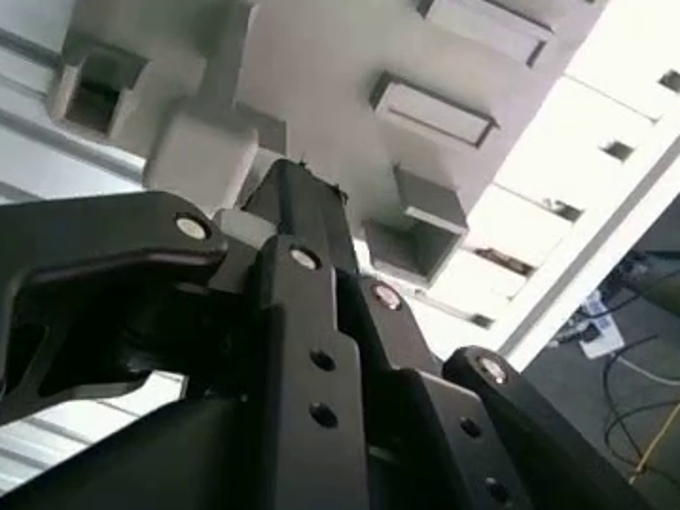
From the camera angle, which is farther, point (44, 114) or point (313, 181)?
point (44, 114)

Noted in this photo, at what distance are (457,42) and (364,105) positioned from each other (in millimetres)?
50

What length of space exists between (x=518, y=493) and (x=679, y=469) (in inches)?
72.83

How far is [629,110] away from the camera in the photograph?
38.1cm

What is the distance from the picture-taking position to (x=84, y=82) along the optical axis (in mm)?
327

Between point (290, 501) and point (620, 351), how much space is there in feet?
5.192

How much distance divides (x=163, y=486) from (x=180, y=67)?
29.6 cm

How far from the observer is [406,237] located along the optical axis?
0.395 meters

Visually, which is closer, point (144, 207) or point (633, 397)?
point (144, 207)

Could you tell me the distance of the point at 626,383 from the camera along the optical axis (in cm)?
160.0

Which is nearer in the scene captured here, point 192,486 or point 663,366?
point 192,486

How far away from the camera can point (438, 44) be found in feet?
1.130

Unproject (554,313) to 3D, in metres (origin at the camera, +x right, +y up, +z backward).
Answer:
(0.120, -0.033, -0.444)

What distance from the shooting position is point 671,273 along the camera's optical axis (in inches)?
56.11

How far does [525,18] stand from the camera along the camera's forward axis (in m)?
0.336

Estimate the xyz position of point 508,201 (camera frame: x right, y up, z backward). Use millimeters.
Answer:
(86, 28, -403)

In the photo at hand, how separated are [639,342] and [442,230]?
50.31 inches

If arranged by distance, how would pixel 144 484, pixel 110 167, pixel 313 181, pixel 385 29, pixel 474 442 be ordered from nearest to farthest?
1. pixel 144 484
2. pixel 474 442
3. pixel 313 181
4. pixel 385 29
5. pixel 110 167

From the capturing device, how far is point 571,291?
436 mm

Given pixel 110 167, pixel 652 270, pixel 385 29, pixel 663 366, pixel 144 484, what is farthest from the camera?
pixel 663 366

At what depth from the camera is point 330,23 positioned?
1.101 ft

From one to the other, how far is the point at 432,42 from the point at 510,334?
7.31 inches

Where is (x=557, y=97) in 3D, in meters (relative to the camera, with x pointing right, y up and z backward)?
(0.103, 0.076, -0.374)
